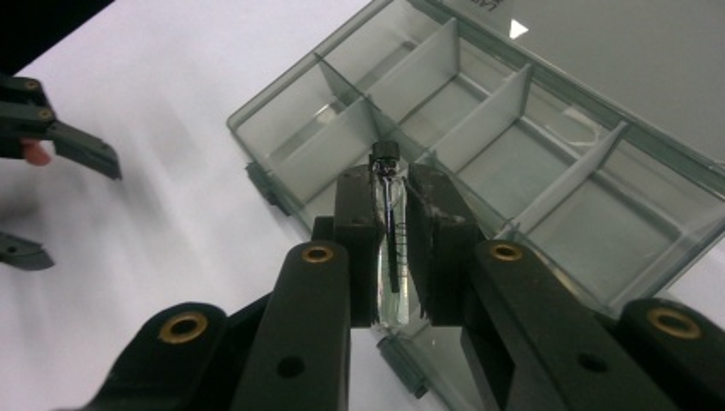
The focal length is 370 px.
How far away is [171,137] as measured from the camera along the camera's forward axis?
0.274 meters

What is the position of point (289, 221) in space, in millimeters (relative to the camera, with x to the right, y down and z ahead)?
(-43, 10, 221)

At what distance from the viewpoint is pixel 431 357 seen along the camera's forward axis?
0.567ft

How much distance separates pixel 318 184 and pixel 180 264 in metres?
0.101

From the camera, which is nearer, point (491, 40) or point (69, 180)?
point (491, 40)

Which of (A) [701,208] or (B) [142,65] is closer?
(A) [701,208]

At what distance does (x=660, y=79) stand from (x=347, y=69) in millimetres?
172

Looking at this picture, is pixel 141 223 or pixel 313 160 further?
pixel 141 223

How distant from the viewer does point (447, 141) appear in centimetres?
17.0

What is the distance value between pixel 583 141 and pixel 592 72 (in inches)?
1.76

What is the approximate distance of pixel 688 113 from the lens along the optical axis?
184mm

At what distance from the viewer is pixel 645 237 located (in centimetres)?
16.9

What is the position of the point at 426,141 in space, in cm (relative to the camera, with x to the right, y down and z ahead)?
(3.8, -3.7, 21.6)

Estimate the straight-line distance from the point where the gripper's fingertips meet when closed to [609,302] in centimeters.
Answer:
11.3

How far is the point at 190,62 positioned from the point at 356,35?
0.162 m

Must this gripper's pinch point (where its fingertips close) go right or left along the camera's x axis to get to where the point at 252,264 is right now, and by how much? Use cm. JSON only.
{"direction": "left", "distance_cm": 7.3}

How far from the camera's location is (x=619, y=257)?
16.8cm

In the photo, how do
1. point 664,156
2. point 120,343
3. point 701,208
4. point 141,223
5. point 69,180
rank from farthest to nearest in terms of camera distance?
point 69,180 → point 141,223 → point 120,343 → point 701,208 → point 664,156

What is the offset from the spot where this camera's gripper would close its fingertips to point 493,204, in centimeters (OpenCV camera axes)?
(5.9, -0.7, 7.9)

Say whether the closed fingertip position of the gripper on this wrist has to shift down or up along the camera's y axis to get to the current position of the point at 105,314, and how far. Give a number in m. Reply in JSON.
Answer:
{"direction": "down", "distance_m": 0.062}

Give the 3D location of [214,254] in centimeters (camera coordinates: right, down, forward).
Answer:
(-9.0, 3.0, 22.6)

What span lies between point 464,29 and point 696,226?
143mm

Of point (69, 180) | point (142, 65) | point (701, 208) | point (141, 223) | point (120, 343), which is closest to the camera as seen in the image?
point (701, 208)

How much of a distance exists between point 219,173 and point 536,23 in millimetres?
223

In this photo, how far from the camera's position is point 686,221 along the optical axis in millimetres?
167

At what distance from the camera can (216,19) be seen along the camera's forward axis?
0.315 metres

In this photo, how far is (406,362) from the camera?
0.454 ft
